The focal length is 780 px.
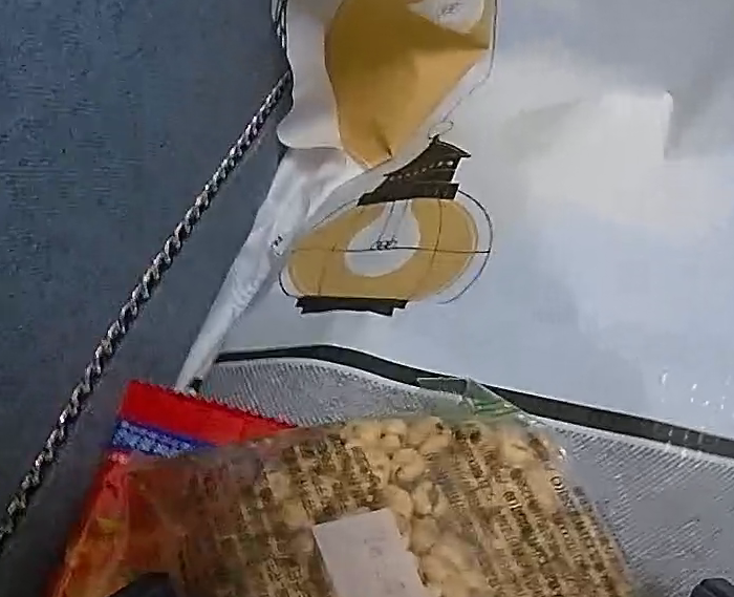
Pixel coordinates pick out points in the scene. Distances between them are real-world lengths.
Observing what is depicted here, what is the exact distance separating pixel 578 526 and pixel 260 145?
0.15m

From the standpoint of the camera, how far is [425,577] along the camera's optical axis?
0.423ft

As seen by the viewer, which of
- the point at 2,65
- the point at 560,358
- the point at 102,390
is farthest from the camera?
the point at 560,358

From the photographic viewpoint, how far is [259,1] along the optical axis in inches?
8.05

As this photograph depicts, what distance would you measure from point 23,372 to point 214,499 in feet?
0.14

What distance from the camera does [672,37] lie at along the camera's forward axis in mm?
261

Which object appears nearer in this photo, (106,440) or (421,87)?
(106,440)

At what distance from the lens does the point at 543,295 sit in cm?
20.4

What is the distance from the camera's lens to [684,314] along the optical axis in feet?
0.67

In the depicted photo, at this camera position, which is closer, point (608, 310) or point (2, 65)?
point (2, 65)

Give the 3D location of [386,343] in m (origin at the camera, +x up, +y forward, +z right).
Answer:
(-0.012, 0.201, 0.005)

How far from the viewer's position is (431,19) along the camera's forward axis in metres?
0.24

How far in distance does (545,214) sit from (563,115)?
58mm

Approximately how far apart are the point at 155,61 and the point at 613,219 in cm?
14.3

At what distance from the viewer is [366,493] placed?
140 millimetres

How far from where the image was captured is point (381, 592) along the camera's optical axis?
0.13 m

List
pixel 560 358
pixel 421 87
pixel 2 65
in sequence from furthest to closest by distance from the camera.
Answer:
1. pixel 421 87
2. pixel 560 358
3. pixel 2 65

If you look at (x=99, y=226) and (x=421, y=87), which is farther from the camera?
(x=421, y=87)

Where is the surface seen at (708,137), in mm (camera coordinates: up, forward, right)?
(63, 268, 125)

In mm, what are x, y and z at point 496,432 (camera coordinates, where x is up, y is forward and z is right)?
(-28, 158, 27)

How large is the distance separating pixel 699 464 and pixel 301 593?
0.10 metres

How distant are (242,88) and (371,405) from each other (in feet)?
0.32

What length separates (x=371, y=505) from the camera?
139 millimetres
